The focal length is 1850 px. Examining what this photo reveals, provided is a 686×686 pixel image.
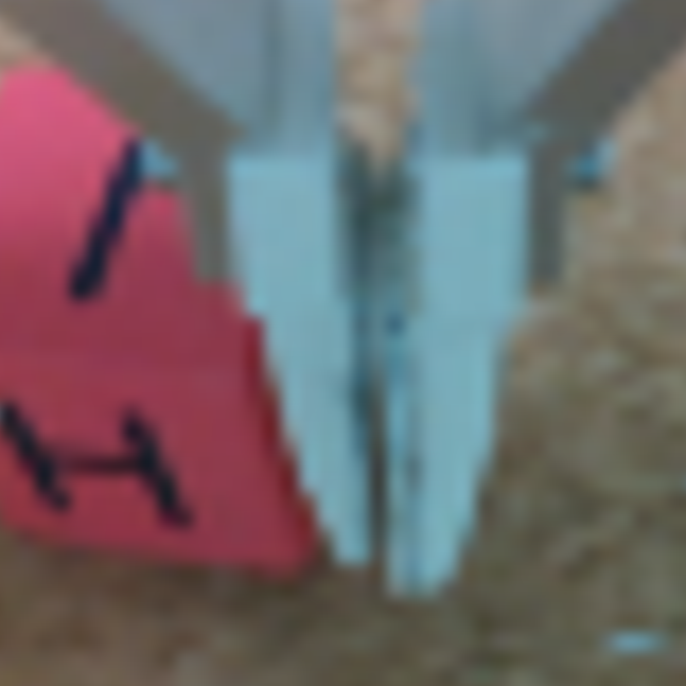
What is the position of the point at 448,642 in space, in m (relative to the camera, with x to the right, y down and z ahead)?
(0.011, 0.030, 0.186)

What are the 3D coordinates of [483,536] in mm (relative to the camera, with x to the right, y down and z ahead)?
(15, 20, 192)

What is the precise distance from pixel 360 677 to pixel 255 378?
0.040 meters

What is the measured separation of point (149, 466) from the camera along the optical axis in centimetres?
17.4

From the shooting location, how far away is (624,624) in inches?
7.30

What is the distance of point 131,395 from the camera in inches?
6.44

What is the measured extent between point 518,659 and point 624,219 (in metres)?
0.057

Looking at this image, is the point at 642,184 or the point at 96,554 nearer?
the point at 96,554

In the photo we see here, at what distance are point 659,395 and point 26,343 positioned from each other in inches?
2.90

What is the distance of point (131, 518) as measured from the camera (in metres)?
0.185

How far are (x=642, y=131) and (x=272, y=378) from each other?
0.255 ft

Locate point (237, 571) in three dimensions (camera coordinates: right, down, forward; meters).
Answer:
(-0.011, 0.024, 0.192)

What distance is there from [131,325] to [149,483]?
2.2 cm

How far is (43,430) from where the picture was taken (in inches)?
6.81

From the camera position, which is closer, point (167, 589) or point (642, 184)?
point (167, 589)

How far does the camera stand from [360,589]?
190 mm

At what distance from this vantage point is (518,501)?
195 millimetres

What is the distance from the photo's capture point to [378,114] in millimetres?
226

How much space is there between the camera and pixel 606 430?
199 millimetres

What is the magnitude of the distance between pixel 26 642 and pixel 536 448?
0.057 meters
